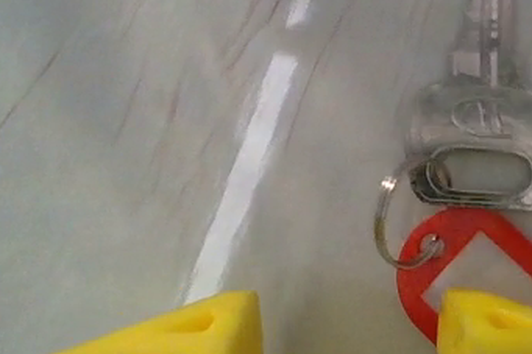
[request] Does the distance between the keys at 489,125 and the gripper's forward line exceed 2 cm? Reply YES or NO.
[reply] YES
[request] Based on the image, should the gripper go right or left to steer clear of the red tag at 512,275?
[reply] left
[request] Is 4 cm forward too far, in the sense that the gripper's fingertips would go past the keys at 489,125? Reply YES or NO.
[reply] YES
